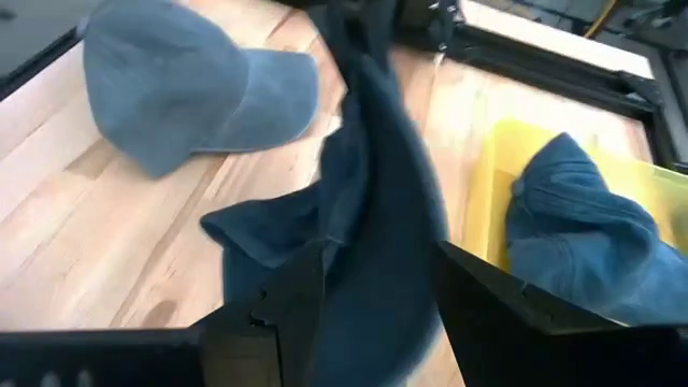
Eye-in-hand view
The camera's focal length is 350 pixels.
### From the camera's view, which way would the hat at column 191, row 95 have to be slid to move it toward the gripper, right or left?
right

### If the yellow bin at column 639, row 181 were shoved to the right across the picture, would it head toward the middle or the edge?
the edge

### With the camera held level facing south, which way from centre lies the yellow bin at column 639, row 181, east or west?
west

### If someone accidentally deleted half the image and the hat vanished, which half went, right or left?
left

### Suppose a fan blew on the fabric at column 586, row 248 from the side that faces the centre of the picture. Which way would it get pushed, right or left?
right

